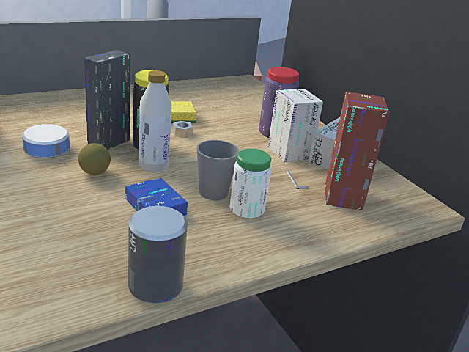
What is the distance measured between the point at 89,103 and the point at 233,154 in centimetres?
29.9

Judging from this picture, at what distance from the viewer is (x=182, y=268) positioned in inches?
26.97

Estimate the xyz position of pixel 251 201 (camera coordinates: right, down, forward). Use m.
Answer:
(0.028, 0.041, 0.857)

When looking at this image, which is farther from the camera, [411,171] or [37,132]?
[411,171]

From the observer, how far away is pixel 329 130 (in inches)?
41.93

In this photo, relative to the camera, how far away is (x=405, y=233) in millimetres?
893

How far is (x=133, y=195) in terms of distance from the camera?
0.861 meters

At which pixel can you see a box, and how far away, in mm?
[108, 98], 988 mm

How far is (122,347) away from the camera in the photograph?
66.93 inches

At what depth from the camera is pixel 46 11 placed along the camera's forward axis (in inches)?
124.32

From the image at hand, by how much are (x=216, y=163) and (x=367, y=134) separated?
256mm

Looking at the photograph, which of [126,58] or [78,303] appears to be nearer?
[78,303]

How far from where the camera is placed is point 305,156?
1089 mm

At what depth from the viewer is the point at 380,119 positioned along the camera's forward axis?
2.803 ft

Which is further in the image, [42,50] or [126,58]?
[42,50]

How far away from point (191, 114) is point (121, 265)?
51.2cm

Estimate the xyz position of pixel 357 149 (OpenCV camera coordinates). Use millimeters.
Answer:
(209, -45, 885)

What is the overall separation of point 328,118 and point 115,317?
94.1 cm
